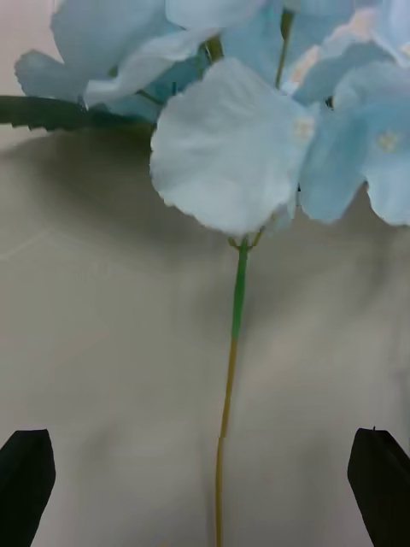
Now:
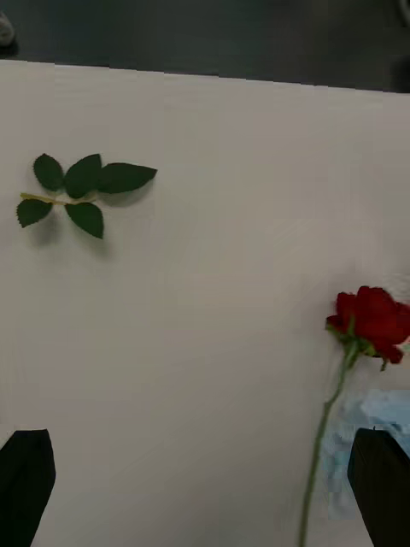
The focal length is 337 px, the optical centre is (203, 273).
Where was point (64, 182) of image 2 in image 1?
out of view
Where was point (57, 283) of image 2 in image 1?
out of view
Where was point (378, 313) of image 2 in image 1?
out of view
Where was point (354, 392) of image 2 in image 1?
out of view
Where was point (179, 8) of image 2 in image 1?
out of view
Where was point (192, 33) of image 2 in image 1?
out of view
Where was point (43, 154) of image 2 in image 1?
out of view
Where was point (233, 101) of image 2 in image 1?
out of view
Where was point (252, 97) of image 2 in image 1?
out of view
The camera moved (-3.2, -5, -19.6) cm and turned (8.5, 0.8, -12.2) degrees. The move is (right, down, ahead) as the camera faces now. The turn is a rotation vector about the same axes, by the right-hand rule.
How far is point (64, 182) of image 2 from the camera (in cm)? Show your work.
Same point in image 1: out of view, so can't triangulate
Estimated depth ≈ 34.2 cm
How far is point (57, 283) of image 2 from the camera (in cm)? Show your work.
Same point in image 1: out of view, so can't triangulate
Estimated depth ≈ 32.0 cm
